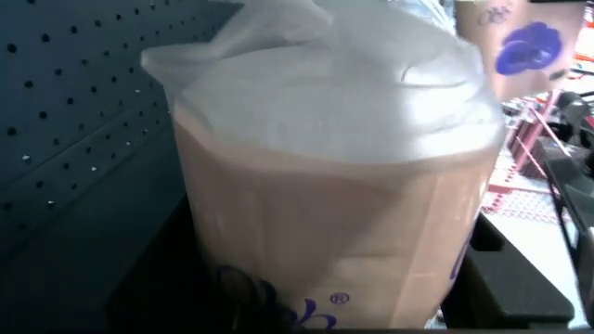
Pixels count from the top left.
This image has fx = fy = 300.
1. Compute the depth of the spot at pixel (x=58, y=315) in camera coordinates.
21.2 cm
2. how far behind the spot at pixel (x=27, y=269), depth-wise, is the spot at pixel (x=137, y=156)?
12.2 cm
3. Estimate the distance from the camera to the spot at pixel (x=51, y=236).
25.4 cm
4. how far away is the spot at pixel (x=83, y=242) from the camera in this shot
25.8 cm
